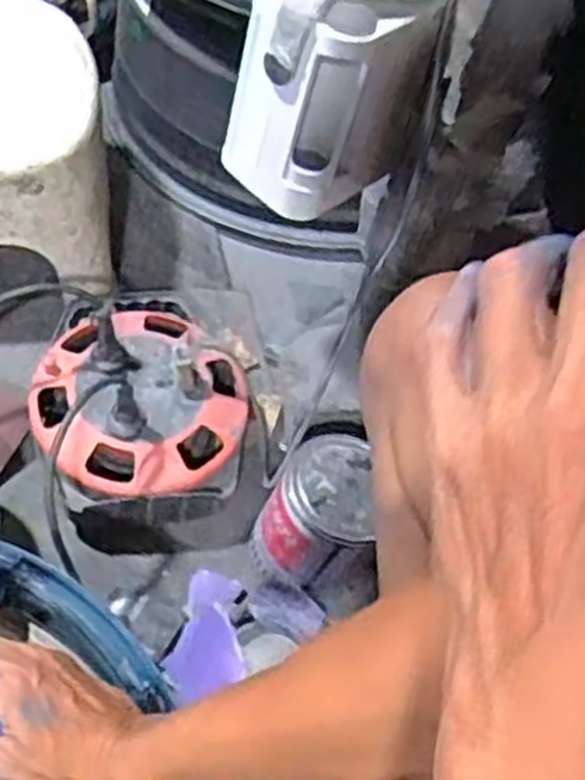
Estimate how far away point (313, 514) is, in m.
0.747
